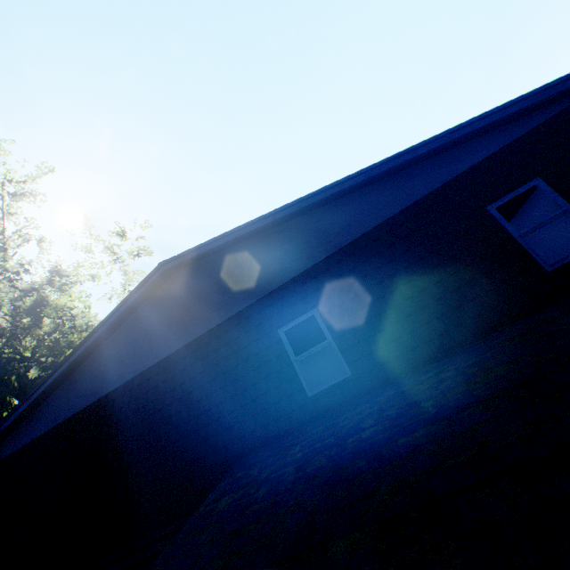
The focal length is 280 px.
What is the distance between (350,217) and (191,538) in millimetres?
6378

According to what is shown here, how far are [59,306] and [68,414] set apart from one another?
1655 centimetres

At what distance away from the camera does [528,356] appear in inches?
140

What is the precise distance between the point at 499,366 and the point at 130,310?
853cm

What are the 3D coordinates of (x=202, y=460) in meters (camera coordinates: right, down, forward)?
(-1.89, 4.04, 6.54)

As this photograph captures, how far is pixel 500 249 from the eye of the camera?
542 centimetres

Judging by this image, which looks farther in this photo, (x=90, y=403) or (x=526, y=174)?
(x=90, y=403)

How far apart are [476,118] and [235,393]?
25.1 ft

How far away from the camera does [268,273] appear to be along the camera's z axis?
7.10 meters

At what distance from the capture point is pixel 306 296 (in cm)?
659

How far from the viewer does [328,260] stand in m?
6.62

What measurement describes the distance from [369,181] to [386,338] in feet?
11.7

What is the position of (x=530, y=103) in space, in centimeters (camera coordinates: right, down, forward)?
(462, -341, 537)

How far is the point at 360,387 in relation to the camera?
5.72 meters

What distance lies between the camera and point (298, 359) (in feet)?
20.8

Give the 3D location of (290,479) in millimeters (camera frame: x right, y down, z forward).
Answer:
(79, 2654, 3887)

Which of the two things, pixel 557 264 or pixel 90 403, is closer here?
pixel 557 264

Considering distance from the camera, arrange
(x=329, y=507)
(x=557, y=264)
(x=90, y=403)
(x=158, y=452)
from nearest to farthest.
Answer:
(x=329, y=507), (x=557, y=264), (x=158, y=452), (x=90, y=403)

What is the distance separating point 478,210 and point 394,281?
7.05ft

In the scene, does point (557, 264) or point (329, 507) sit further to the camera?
point (557, 264)

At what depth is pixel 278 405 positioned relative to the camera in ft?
20.4

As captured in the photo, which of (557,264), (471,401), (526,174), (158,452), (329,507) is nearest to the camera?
(329,507)

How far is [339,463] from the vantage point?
3.57 metres
